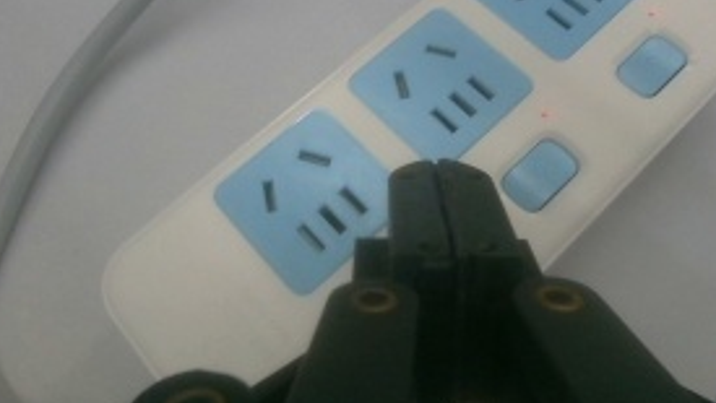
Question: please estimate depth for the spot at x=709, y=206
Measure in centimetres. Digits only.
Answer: 15.4

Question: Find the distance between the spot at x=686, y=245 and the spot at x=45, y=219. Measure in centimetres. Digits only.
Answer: 18.2

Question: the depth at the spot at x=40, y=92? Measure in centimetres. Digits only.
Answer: 18.4

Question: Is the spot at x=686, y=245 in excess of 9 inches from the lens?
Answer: no

